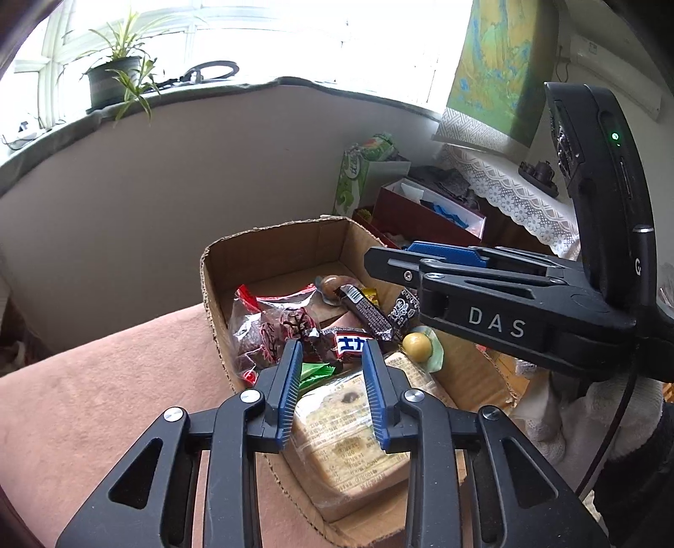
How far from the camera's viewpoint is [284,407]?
0.075m

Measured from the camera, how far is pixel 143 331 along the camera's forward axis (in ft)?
0.678

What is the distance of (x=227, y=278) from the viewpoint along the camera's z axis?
24.9cm

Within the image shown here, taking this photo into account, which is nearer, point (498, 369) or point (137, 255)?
point (498, 369)

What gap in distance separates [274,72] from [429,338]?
146.4cm

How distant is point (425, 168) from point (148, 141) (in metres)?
0.915

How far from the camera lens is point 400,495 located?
134mm

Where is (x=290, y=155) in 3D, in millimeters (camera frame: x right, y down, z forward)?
(-115, -338, 639)

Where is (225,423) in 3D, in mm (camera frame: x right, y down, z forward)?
(-32, 42, 64)

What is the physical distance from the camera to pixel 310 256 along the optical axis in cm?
29.3

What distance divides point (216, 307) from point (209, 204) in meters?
0.488

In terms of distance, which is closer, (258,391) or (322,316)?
(258,391)

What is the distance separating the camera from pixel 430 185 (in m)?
0.809

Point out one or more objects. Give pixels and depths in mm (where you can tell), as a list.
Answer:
- pink cloth (105, 401)
- open cardboard box (273, 249): 262 mm

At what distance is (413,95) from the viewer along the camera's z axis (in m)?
1.570

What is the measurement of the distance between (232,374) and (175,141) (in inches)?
21.42

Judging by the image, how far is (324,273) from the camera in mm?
301

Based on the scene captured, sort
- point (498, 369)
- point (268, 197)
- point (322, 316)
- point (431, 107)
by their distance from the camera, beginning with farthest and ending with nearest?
point (431, 107)
point (268, 197)
point (322, 316)
point (498, 369)
